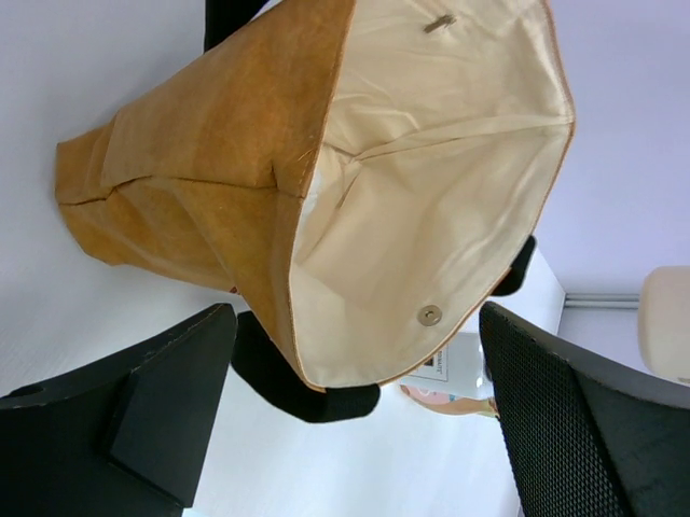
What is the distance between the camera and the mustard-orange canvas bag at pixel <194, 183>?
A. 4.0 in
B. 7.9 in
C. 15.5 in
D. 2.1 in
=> B. 7.9 in
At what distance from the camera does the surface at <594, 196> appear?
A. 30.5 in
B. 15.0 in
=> A. 30.5 in
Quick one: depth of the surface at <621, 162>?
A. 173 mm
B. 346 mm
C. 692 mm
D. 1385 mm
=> C. 692 mm
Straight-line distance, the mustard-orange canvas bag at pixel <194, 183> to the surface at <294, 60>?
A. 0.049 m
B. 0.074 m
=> B. 0.074 m
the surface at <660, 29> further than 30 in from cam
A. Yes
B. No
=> B. No
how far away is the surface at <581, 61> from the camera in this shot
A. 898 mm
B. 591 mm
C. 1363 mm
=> B. 591 mm
